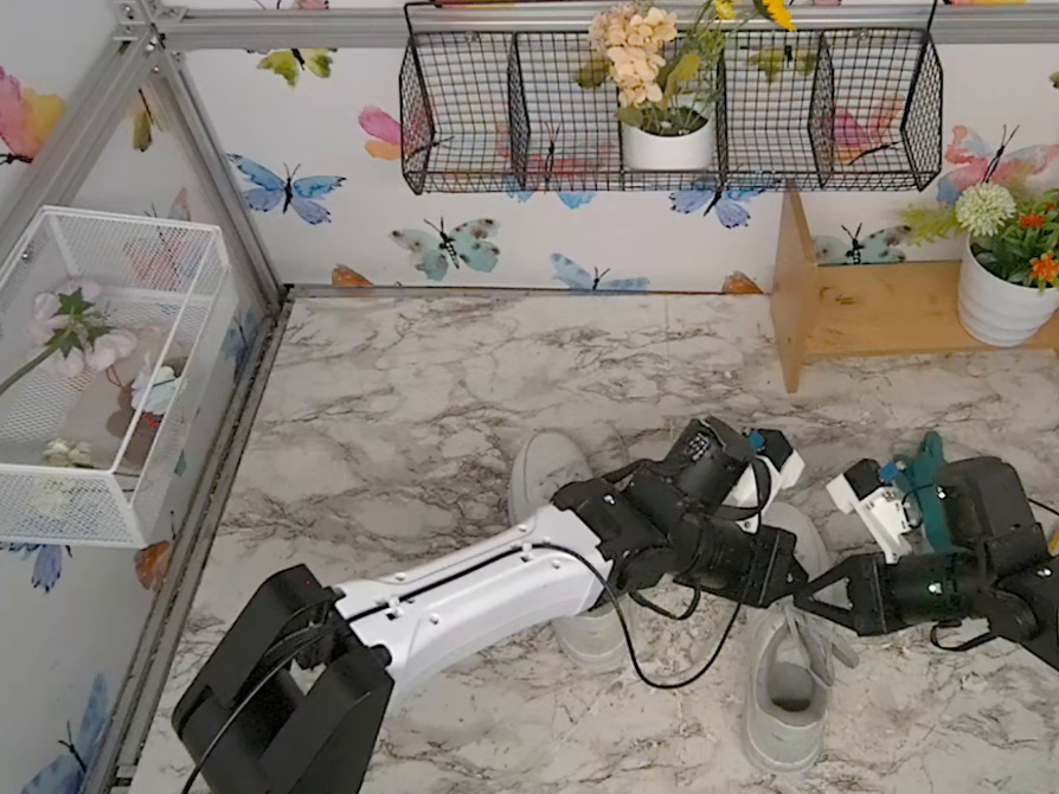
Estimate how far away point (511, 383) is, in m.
1.140
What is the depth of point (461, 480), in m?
1.042
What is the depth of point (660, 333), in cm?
119.3
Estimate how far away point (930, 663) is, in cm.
90.3
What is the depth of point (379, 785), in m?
0.832
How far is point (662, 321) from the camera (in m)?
1.200
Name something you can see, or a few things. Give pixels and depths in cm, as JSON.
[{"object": "white pot orange flowers", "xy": [1018, 261], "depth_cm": 102.3}, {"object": "white wire mesh basket", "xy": [106, 395], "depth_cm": 74.4}, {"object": "wooden shelf stand", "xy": [860, 311], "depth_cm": 111.5}]
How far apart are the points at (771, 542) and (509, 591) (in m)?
0.257
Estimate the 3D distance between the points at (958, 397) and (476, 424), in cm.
60.4
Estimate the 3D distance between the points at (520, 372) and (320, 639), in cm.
68.5
